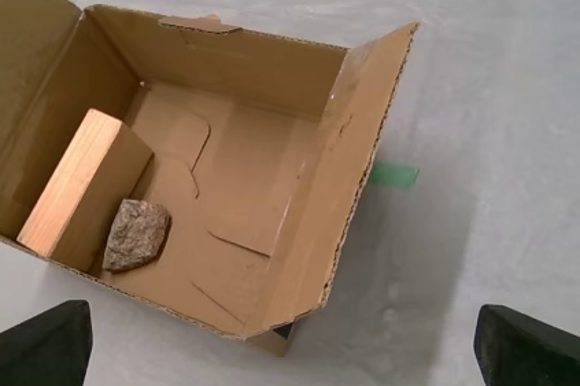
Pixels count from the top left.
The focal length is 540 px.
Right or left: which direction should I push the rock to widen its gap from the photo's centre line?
left
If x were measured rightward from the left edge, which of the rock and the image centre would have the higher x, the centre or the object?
the centre
